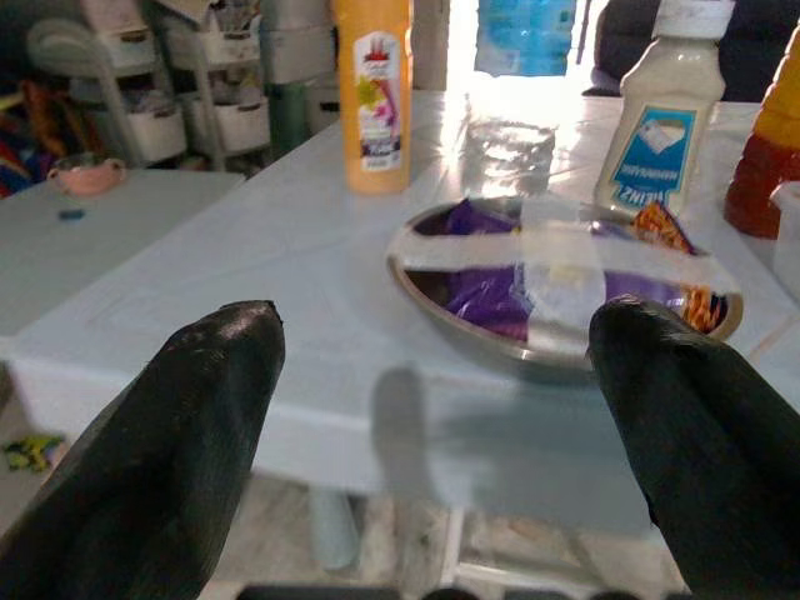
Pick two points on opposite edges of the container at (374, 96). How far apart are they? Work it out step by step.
Actual size ~ 5.2 cm
Edges: (341, 96), (410, 96)
Apparent size = 410 - 341 = 69 px
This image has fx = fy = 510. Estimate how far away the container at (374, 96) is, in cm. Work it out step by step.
Distance = focal length * actual size / apparent size = 510 * 5.2 / 69 = 38.4 cm
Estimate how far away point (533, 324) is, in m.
0.22
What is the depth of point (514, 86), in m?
0.33
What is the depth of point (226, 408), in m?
0.07
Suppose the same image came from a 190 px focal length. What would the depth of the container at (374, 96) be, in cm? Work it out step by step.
Distance = focal length * actual size / apparent size = 190 * 5.2 / 69 = 14.3 cm
